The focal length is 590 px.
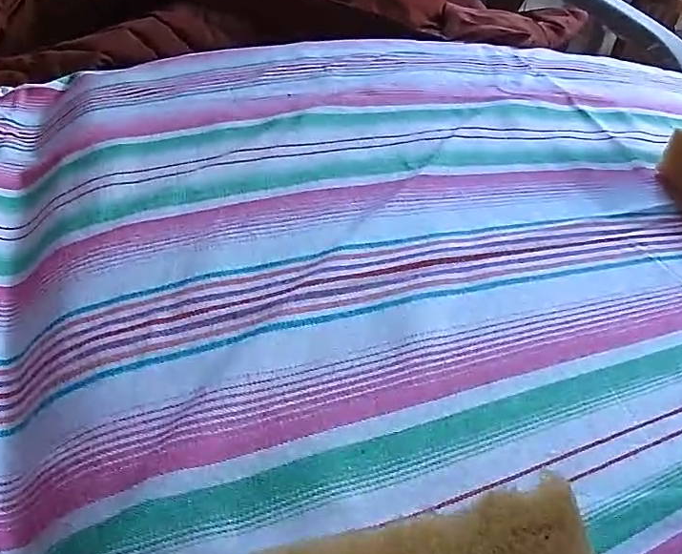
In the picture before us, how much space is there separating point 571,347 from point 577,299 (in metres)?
0.03

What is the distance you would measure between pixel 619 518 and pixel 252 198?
181 millimetres

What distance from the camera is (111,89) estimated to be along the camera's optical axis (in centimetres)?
31.4

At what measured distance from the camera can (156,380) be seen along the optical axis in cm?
17.0

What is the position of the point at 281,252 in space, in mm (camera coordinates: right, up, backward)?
(-22, 10, -217)

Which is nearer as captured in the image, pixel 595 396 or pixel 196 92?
pixel 595 396

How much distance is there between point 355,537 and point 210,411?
7.9 cm

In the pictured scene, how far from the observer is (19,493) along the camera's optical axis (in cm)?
14.7

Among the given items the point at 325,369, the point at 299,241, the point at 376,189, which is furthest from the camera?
the point at 376,189

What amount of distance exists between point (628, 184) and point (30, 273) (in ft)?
0.96

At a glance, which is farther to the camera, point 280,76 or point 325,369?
point 280,76

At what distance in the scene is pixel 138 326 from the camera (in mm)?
185

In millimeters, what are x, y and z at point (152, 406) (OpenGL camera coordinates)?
(-56, -35, -163)

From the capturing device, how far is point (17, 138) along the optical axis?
0.29m

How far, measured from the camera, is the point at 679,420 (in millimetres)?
178

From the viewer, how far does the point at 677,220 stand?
10.94 inches

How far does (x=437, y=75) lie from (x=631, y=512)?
0.29m

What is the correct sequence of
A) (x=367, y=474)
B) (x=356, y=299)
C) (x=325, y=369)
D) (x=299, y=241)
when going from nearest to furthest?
(x=367, y=474) < (x=325, y=369) < (x=356, y=299) < (x=299, y=241)

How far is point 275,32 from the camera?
44.5 cm

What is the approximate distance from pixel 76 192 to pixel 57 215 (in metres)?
0.01

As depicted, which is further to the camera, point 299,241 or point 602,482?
point 299,241

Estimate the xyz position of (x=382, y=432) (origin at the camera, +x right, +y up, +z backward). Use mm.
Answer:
(12, -44, -163)

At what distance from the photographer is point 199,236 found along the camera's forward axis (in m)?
0.22
